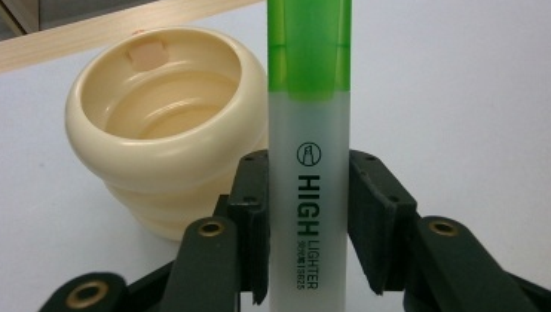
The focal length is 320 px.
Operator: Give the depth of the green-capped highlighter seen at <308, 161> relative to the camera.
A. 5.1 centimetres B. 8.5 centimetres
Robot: B
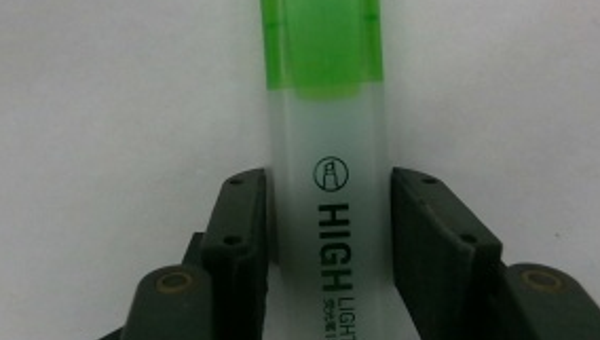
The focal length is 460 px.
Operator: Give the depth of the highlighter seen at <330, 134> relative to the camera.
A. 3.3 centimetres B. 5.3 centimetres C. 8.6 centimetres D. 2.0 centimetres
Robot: C
